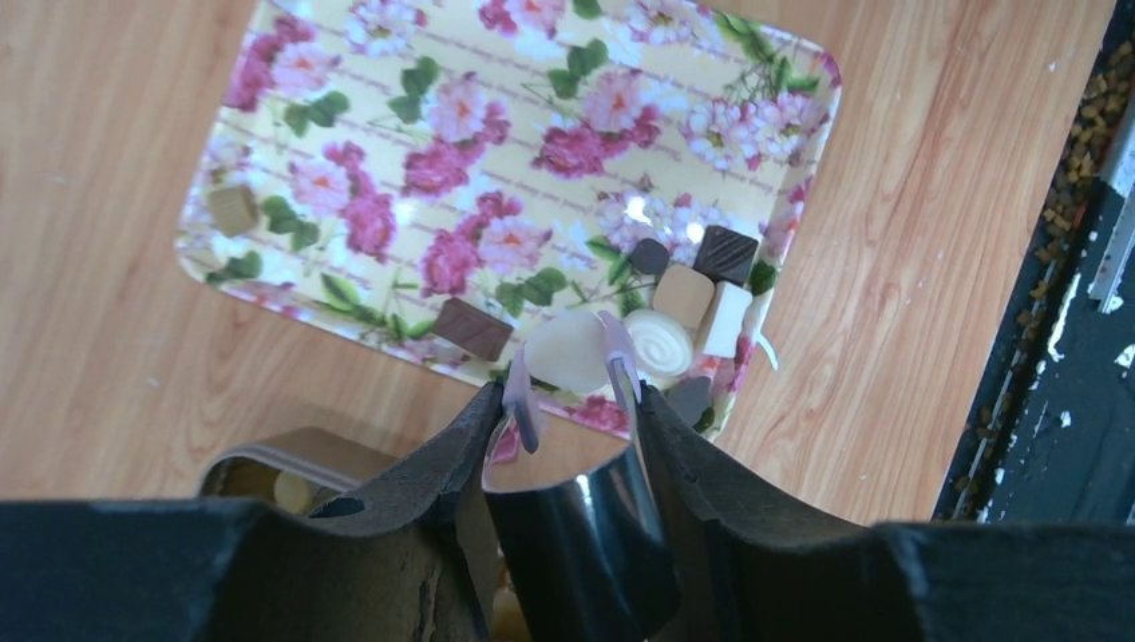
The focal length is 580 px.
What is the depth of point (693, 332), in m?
0.29
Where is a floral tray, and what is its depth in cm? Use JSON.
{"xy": [462, 141], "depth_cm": 30.1}
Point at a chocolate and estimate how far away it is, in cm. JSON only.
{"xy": [727, 250], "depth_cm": 27.8}
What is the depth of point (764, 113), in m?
0.29
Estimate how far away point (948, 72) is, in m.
0.29
